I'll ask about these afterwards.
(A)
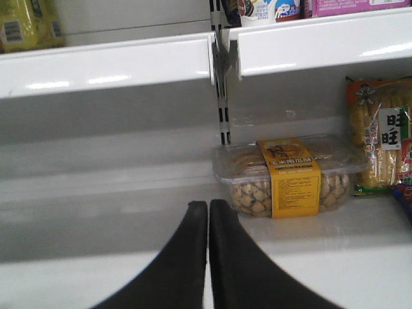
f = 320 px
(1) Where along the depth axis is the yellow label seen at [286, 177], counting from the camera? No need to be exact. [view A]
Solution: Approx. 47 centimeters.
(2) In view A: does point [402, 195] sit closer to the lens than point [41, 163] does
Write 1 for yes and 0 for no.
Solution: 1
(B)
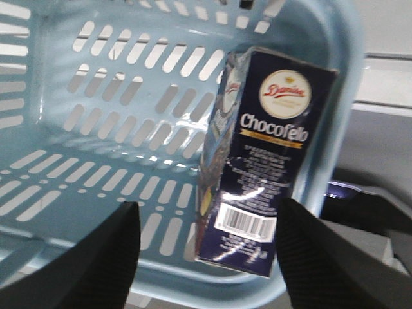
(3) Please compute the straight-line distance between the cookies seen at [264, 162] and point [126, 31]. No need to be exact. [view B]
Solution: Approx. 20 centimeters.
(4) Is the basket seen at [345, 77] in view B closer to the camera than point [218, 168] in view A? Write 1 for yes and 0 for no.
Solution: 1
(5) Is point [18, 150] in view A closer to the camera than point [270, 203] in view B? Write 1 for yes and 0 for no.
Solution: 0
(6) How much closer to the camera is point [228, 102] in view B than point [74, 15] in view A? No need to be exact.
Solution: 35 centimeters.
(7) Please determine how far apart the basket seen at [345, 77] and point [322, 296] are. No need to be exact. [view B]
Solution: Approx. 12 centimeters.
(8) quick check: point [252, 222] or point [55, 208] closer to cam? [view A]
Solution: Point [252, 222].
